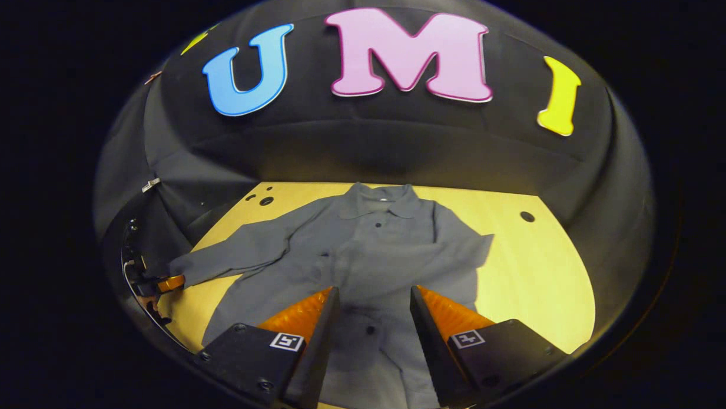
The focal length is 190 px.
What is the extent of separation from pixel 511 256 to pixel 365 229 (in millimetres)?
355

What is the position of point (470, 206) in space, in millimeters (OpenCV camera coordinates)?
(303, 5, 474)

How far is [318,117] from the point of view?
0.417 metres

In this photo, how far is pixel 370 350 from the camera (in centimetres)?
19.6

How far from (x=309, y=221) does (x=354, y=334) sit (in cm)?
32.7

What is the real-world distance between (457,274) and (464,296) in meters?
0.049

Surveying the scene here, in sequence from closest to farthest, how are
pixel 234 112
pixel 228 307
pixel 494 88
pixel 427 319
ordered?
pixel 427 319
pixel 228 307
pixel 494 88
pixel 234 112

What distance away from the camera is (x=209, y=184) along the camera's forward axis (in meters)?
0.567

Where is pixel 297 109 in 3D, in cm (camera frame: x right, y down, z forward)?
(-16.5, -27.1, 39.7)

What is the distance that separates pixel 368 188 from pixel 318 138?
21.9cm

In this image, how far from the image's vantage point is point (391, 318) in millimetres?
242

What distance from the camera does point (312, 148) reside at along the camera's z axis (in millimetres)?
505

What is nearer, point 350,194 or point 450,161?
point 450,161

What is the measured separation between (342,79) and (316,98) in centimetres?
8.2

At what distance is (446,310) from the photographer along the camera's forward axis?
0.094m

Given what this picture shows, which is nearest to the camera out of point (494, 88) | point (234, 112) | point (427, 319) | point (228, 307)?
point (427, 319)

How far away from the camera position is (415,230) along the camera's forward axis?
420 millimetres

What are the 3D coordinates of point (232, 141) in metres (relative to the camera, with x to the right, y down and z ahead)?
(-0.436, -0.241, 0.487)

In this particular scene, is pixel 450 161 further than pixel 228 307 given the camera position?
Yes

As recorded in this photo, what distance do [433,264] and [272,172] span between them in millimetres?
599

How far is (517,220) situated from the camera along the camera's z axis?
1.309 feet

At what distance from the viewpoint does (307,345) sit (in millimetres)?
63

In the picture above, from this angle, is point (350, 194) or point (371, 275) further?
point (350, 194)
